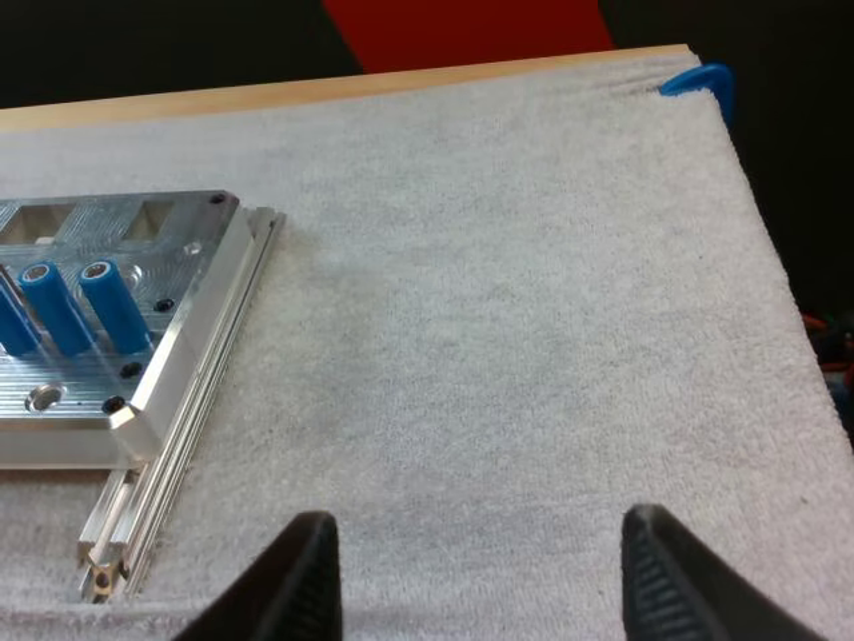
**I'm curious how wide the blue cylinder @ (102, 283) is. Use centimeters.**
roughly 1.7 cm

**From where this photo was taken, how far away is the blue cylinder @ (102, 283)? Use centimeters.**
38.6 cm, roughly.

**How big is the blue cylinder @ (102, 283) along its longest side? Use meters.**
Probably 0.047 m.

